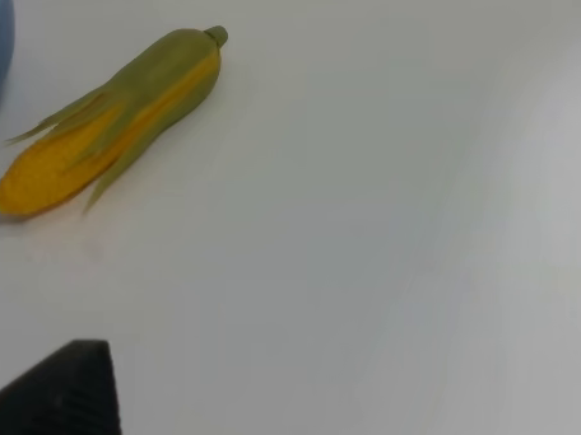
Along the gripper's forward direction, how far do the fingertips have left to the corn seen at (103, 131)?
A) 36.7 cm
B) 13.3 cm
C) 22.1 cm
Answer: A
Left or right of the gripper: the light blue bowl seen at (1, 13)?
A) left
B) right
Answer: A
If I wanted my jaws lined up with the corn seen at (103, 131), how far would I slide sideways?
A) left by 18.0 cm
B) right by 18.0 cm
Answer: A
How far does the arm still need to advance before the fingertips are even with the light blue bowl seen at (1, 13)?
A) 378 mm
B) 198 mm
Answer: A
